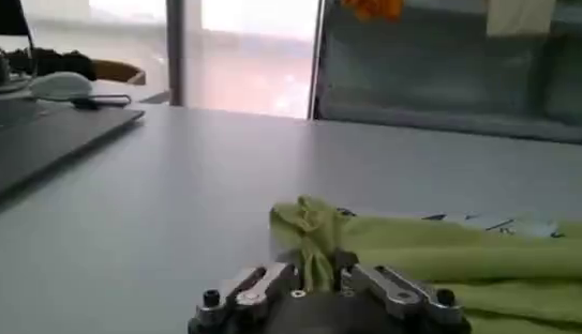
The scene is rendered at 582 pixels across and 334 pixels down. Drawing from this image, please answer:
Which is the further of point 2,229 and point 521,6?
point 521,6

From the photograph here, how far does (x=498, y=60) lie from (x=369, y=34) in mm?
553

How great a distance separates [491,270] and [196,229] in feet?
0.66

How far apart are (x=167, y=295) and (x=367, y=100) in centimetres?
119.9

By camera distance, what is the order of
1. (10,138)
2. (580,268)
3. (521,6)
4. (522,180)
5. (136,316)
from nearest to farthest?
(136,316) → (580,268) → (10,138) → (522,180) → (521,6)

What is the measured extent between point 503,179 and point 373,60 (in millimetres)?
1150

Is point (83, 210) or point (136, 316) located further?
point (83, 210)

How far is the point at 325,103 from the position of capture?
121.2cm

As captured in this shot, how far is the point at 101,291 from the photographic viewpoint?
191 millimetres

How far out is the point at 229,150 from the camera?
1.449 feet

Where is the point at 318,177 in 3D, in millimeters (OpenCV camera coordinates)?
(30, 11, 381)

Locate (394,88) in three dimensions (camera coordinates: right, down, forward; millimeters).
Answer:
(446, -337, 1513)

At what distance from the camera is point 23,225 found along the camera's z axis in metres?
0.25

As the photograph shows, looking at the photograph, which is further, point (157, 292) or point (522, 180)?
point (522, 180)

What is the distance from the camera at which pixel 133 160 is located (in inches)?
15.16

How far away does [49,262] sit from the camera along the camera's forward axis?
211 mm

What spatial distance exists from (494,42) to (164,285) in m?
1.63

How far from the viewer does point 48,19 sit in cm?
177.4

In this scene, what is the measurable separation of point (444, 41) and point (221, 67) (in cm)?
102.1

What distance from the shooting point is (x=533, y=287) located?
21.6 centimetres

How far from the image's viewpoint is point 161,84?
1.83 m

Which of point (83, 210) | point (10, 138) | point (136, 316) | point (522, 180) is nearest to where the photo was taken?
point (136, 316)

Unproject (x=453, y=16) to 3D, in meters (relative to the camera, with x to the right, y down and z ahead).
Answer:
(0.649, -0.599, 1.398)
